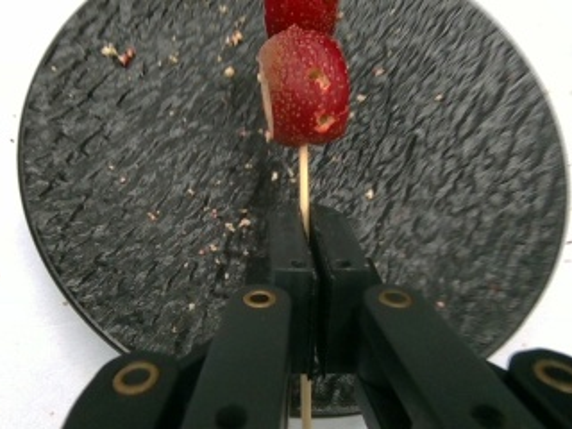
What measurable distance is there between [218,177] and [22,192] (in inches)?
2.67

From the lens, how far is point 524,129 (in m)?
0.17

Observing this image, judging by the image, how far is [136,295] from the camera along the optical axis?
0.12 m

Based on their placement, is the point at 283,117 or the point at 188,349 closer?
the point at 283,117

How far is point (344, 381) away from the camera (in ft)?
0.33

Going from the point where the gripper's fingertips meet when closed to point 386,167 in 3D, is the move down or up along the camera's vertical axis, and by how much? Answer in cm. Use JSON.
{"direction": "up", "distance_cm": 2.7}

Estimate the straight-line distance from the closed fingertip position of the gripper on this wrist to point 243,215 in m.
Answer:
0.04

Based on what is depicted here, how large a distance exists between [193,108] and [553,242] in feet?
0.48

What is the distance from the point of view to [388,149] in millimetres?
166

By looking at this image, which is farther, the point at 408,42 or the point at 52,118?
the point at 408,42

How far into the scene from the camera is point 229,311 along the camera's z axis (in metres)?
0.07

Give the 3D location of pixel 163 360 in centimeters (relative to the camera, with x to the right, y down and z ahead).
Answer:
(-1.9, 2.3, 6.0)

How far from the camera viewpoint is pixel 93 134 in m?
0.14

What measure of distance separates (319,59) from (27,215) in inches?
4.13

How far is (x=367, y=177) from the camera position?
0.16 m

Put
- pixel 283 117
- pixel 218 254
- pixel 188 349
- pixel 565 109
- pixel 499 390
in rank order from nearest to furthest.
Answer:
pixel 499 390 < pixel 283 117 < pixel 188 349 < pixel 218 254 < pixel 565 109

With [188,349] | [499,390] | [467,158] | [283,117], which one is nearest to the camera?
[499,390]

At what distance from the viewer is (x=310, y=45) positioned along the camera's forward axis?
0.291 feet

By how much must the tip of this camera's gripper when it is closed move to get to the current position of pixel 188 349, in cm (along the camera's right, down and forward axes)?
(-3.3, 3.4, 0.4)

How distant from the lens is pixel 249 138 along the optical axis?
0.16 metres

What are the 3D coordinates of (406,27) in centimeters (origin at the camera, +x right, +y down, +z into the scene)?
(5.6, -8.8, 18.5)

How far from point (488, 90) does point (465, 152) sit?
0.03 meters

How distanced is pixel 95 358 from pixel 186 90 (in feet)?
0.36

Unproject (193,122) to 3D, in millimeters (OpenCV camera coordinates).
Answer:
(-38, -38, 158)

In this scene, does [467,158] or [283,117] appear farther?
[467,158]

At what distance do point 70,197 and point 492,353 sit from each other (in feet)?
0.49

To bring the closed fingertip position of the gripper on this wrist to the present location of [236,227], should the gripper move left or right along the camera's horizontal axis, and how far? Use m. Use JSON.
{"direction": "left", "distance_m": 0.022}
